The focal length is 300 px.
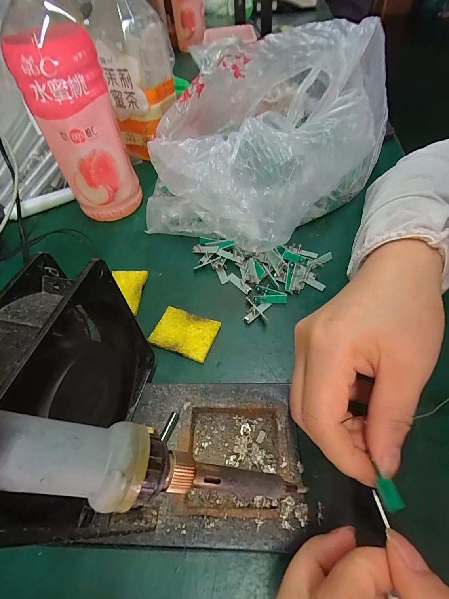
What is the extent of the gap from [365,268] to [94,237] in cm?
31.2

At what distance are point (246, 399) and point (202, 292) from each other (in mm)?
124

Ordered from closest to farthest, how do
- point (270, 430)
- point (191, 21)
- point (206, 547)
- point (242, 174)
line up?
point (206, 547) < point (270, 430) < point (242, 174) < point (191, 21)

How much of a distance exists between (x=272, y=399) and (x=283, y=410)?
0.011 metres

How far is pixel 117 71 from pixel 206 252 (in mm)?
270

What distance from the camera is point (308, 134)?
0.861ft

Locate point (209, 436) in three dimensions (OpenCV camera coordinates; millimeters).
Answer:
(-11, 100, 218)

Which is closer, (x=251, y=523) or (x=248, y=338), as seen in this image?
(x=251, y=523)

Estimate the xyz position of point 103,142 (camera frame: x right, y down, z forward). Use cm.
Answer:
(-13.0, -16.9, 31.9)

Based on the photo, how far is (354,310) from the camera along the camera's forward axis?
15.8cm

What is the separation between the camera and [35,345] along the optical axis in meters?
0.126

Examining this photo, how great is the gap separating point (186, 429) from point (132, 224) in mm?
269

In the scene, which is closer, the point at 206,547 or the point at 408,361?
the point at 408,361

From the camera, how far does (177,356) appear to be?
0.262 meters

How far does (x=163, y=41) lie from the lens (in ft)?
1.282

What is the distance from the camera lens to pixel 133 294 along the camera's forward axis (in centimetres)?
30.3

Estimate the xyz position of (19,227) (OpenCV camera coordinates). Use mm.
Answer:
(-263, -92, 382)

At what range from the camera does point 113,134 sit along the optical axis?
0.323 metres

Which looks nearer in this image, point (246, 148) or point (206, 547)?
point (206, 547)

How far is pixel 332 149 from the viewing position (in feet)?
0.882

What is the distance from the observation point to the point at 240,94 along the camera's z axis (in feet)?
1.155

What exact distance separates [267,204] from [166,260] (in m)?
0.132

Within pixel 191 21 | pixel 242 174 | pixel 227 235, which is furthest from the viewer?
pixel 191 21
